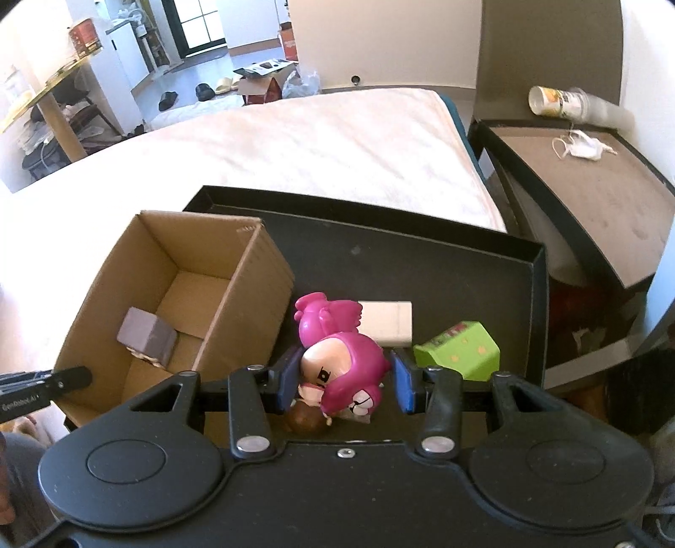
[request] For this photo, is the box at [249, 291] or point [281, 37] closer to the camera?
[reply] box at [249, 291]
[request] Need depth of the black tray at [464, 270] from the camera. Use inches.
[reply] 11.7
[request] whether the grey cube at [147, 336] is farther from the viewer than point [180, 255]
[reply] No
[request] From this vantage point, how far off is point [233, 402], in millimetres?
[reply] 72
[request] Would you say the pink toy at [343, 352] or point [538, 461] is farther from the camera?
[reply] pink toy at [343, 352]
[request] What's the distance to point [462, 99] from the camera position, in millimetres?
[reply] 1328
